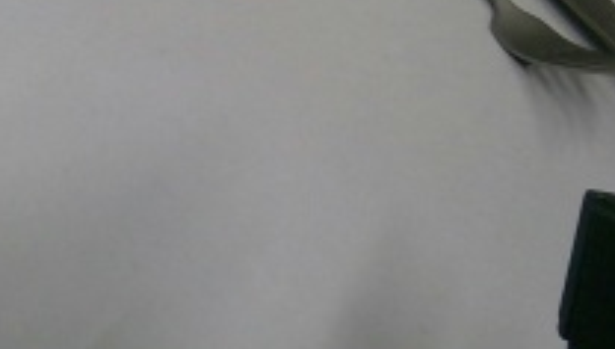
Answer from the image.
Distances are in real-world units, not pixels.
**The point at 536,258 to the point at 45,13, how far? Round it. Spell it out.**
fifteen centimetres

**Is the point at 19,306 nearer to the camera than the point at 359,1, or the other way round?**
the point at 19,306

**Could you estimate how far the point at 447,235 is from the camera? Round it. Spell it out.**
seventeen centimetres

